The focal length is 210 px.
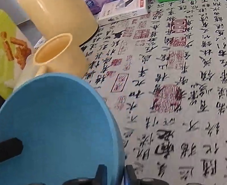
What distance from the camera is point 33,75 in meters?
0.462

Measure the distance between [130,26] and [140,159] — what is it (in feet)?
1.106

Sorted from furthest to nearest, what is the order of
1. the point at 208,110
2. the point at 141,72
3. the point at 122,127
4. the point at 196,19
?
1. the point at 196,19
2. the point at 141,72
3. the point at 122,127
4. the point at 208,110

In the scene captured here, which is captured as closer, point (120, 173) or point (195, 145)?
point (120, 173)

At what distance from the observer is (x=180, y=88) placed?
1.016 ft

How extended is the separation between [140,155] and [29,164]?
14.2 cm

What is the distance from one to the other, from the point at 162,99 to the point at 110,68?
14.0 cm

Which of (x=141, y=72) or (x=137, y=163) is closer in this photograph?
(x=137, y=163)

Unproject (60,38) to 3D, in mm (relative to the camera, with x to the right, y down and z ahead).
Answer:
(-113, -117, 435)

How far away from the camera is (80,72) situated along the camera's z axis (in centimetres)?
41.8

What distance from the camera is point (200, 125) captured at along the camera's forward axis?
0.856 ft

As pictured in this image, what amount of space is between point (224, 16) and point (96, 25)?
315mm

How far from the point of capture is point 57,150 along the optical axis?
0.191 m

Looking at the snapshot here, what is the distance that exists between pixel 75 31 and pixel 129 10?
0.477ft

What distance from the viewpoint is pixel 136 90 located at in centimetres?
34.5

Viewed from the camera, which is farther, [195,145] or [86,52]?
[86,52]

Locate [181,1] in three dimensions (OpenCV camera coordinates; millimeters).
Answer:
(173, -240, 499)

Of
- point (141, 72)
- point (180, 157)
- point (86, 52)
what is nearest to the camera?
point (180, 157)

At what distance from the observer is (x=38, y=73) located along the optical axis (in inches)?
14.78

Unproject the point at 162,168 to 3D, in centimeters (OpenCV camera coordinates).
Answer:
(6.0, 9.1, 24.2)

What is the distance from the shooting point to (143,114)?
1.012 ft

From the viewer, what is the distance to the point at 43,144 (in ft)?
0.633

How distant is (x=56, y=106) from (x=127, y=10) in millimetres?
408
